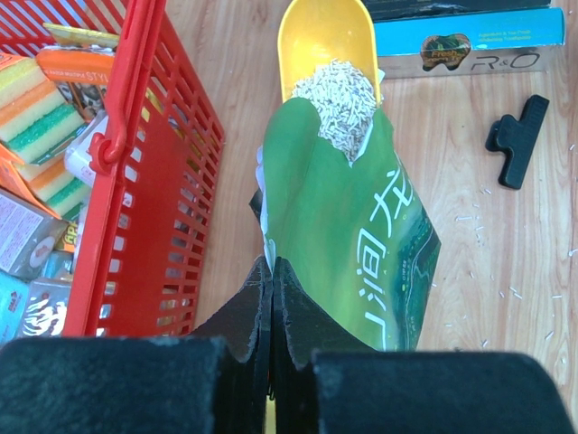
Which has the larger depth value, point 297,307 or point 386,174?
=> point 386,174
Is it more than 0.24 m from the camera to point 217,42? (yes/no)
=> yes
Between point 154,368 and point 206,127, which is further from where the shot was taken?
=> point 206,127
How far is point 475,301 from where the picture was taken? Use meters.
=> 0.395
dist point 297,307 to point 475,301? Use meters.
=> 0.357
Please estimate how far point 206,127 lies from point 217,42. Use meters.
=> 0.176
